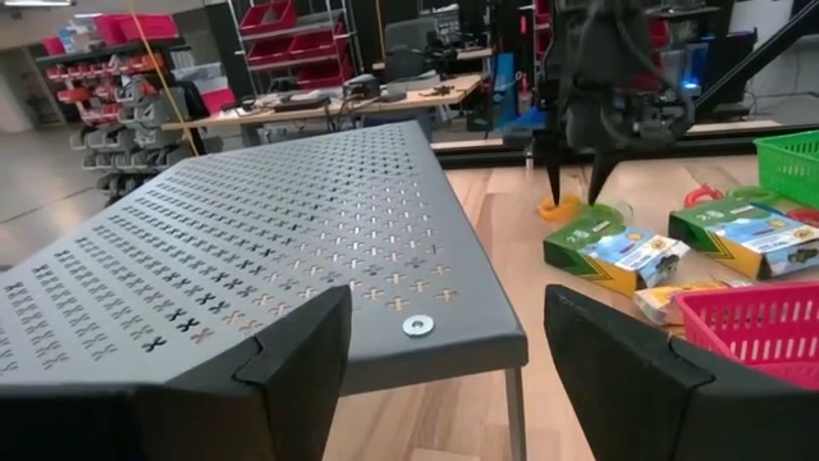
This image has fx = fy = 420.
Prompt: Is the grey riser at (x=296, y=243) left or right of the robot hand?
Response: Left

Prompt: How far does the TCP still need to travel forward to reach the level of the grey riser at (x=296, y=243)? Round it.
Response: Approx. 0.08 meters

